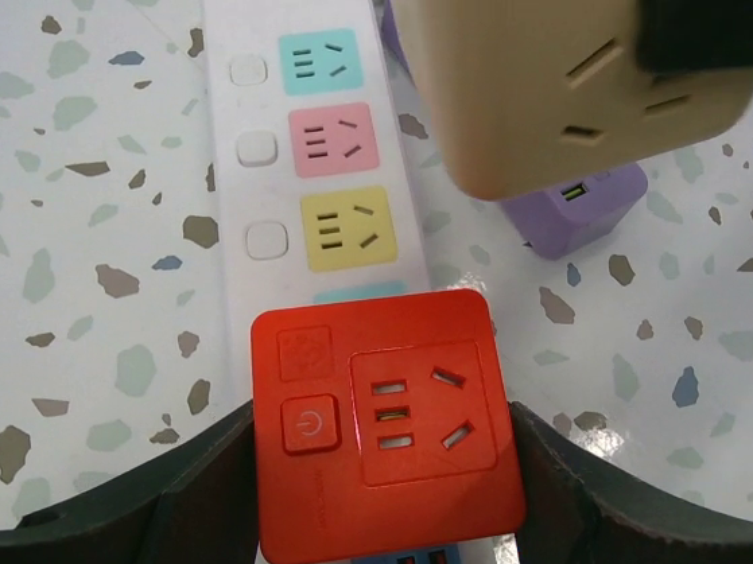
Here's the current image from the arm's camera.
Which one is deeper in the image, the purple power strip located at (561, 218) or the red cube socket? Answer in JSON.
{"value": "purple power strip"}
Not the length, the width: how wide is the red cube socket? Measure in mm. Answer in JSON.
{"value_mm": 57}
